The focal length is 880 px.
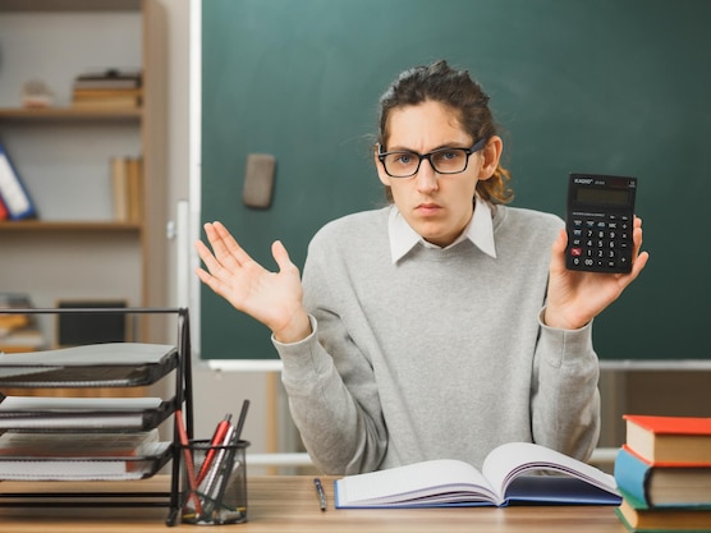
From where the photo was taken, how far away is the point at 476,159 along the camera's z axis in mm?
1603

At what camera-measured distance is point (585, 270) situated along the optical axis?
1269 mm

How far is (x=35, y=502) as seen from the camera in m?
1.11

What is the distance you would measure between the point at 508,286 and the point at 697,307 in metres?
1.14

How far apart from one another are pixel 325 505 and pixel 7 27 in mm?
2751

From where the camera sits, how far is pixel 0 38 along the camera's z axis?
3256mm

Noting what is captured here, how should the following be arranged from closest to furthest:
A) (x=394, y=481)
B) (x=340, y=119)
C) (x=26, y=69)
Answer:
1. (x=394, y=481)
2. (x=340, y=119)
3. (x=26, y=69)

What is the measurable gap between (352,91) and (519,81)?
49 cm

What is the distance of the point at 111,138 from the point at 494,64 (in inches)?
58.9

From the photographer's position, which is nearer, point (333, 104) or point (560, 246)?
point (560, 246)

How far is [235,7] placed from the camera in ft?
8.40

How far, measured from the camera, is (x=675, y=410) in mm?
2908

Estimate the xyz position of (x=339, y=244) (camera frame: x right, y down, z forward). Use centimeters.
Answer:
(-3, -4, 174)

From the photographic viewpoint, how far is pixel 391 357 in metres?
1.67

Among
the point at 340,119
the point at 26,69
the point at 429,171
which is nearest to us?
the point at 429,171

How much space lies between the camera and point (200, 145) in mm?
2582

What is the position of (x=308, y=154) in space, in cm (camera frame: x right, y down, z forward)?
(-14, -33, 258)

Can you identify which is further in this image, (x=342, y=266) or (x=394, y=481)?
(x=342, y=266)

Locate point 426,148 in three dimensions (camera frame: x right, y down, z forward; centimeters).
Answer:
(12, -20, 153)

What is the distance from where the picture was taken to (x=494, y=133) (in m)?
1.68

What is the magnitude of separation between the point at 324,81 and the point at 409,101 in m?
1.02

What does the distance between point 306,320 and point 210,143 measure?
139 centimetres

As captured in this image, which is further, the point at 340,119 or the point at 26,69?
the point at 26,69
